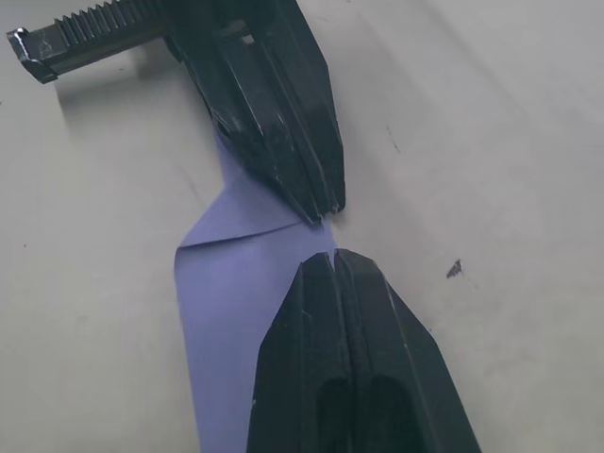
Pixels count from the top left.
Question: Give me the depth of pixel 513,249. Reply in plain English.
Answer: Pixel 513,249 sits about 4.6 inches away.

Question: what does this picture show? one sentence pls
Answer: Black gripper parts are over a folded, flat purple piece that looks like paper, lying on a pale, marked surface.

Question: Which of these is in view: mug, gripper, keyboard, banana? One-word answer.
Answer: Gripper

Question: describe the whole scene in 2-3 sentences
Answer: A flat, light purple piece, probably paper, lies on a pale grey-white surface with a few dark marks, and part of it is folded over. One black, tapered gripper part comes in from the bottom and another from the top, with their tips close together over the purple piece. A ridged black bar sticks out at the upper left.

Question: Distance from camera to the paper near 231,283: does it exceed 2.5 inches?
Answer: Yes

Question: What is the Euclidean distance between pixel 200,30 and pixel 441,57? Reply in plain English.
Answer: 3.9 inches

